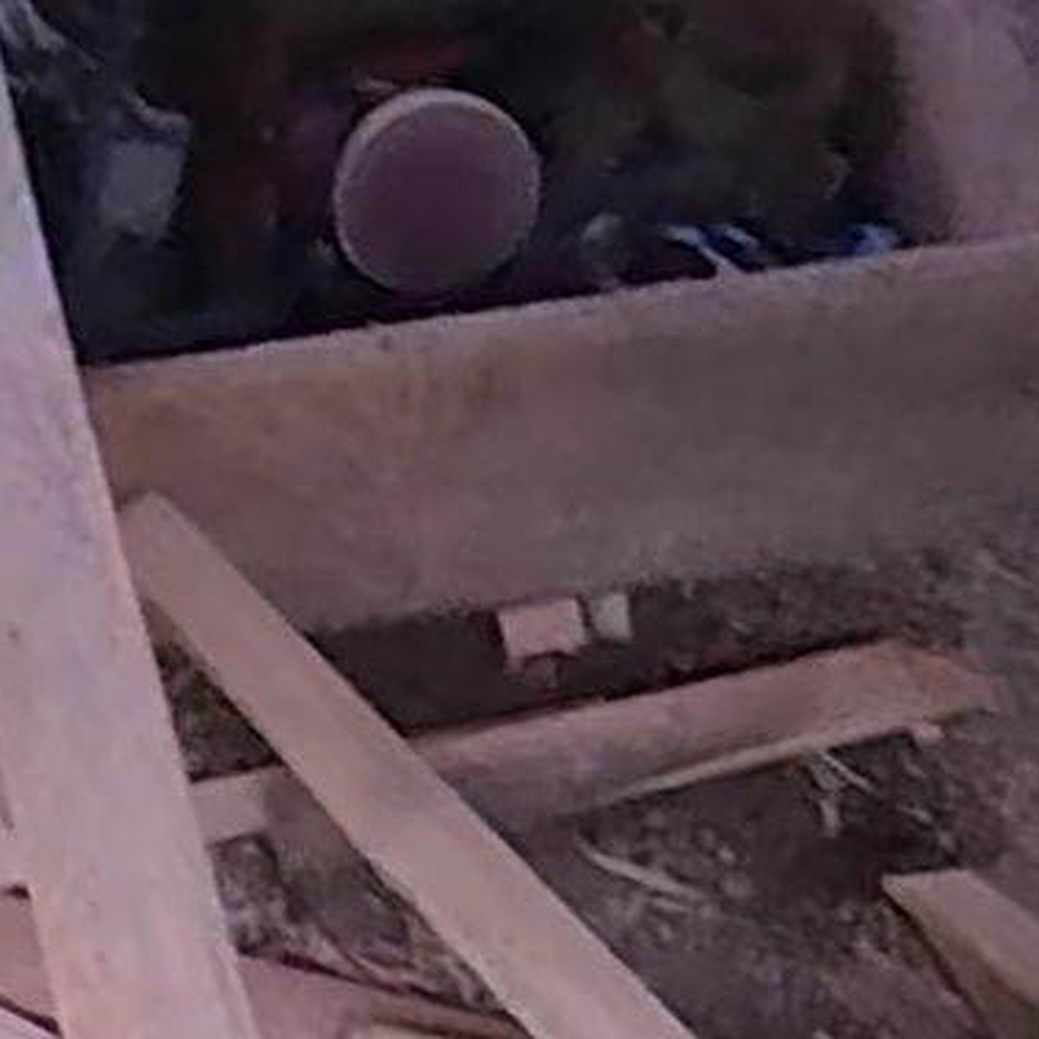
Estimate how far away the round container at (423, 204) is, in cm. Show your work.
Opposite edges: (331, 191), (541, 191)
True span ≈ 9.1 cm
Span in pixels = 541 − 331 = 210 px
Focal length ≈ 1810 px
Depth = focal length × true span / span in pixels = 1810 × 9.1 / 210 = 78.4 cm
